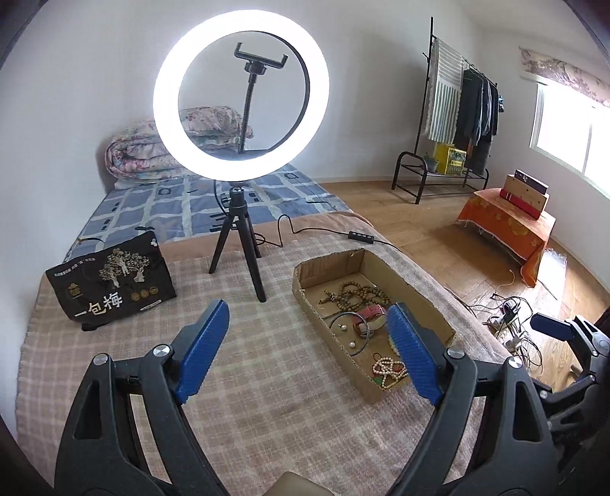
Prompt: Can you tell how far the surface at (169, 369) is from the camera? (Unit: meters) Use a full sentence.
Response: As far as I can tell, the surface at (169, 369) is 0.063 m from the camera.

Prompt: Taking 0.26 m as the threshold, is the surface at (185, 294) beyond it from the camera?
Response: Yep.

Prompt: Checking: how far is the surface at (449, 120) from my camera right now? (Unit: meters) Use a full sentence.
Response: The estimated depth of the surface at (449, 120) from the camera is 1.633 m.

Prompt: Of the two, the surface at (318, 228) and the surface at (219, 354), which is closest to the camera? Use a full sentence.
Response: When the surface at (318, 228) and the surface at (219, 354) are compared by distance to the camera, the closer is the surface at (219, 354).

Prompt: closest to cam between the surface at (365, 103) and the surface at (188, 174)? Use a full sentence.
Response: Between the surface at (188, 174) and the surface at (365, 103), the nearer to the camera turns out to be the surface at (188, 174).

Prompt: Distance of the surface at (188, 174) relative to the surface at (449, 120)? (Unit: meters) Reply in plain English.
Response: Straight-line distance, the surface at (449, 120) to the surface at (188, 174): 2.111 m.

